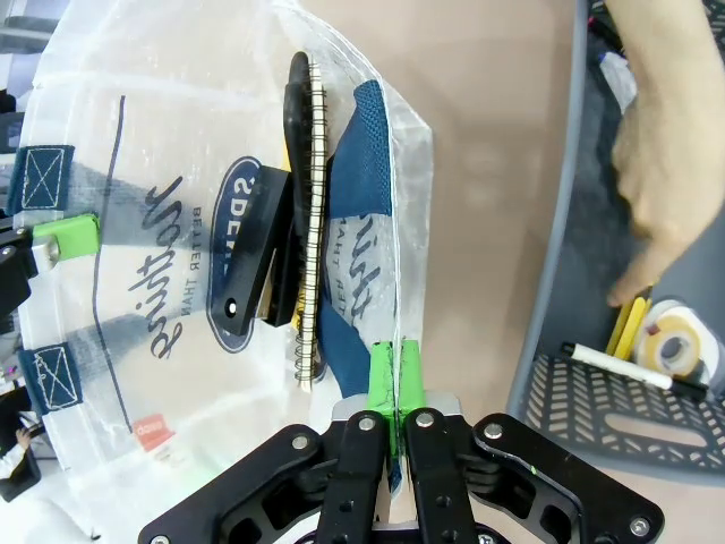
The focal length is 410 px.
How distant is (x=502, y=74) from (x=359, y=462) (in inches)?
12.62

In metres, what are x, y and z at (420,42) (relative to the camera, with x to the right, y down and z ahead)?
(0.047, -0.212, 0.323)

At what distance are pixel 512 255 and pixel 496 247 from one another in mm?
14

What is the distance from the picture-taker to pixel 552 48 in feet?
0.919

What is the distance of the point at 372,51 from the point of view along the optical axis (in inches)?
13.42

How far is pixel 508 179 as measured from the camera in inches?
12.16

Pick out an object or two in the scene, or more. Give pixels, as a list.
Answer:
- notebook (308,227)

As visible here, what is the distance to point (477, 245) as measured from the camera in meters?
0.323

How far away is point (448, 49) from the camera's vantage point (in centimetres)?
31.5

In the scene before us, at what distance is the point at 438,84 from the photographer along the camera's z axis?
0.322m

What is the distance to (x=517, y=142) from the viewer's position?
0.303 metres

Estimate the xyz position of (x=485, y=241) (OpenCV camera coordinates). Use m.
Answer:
(0.094, -0.031, 0.320)

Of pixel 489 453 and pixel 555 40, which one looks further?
pixel 555 40

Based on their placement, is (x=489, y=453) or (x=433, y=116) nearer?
(x=489, y=453)

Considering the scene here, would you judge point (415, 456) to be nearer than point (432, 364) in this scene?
Yes

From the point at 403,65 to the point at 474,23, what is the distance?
0.075m

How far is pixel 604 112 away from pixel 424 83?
0.505ft

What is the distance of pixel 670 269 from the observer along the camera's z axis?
0.264 meters
